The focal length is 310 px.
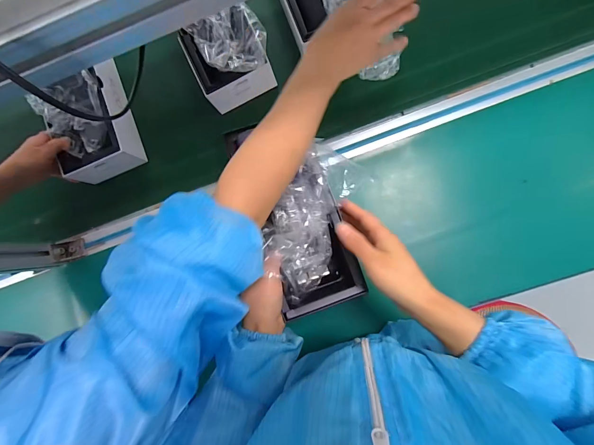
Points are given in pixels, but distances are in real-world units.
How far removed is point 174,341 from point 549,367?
31.5 cm

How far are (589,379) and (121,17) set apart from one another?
0.45m

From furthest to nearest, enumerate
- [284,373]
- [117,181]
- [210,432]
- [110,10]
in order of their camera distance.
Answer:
[117,181]
[284,373]
[210,432]
[110,10]

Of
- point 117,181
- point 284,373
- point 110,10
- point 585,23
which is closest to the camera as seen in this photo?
point 110,10

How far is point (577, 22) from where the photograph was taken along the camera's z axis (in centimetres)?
50.5

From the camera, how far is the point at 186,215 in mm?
280

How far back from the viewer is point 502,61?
1.704ft

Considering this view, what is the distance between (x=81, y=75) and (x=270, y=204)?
0.45 m

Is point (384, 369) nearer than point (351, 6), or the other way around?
point (384, 369)

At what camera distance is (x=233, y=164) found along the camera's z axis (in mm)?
319

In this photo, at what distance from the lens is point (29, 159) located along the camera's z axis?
0.50m

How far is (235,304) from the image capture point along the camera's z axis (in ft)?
1.02

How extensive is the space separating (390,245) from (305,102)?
184mm

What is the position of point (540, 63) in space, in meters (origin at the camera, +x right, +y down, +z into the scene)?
(0.401, -0.262, 0.516)

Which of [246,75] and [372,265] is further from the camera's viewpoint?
[246,75]

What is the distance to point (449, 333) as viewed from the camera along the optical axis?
0.31 m

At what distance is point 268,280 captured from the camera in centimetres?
35.3

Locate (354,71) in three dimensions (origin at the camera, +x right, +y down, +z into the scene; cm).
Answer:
(7.0, -18.5, 38.4)

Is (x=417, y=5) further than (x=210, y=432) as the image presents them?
Yes

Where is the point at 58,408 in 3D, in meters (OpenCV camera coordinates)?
(-0.152, 0.119, 0.201)

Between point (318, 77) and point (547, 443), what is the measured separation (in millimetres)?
357

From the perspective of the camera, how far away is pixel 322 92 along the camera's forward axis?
0.36 meters

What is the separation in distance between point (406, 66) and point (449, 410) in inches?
19.98
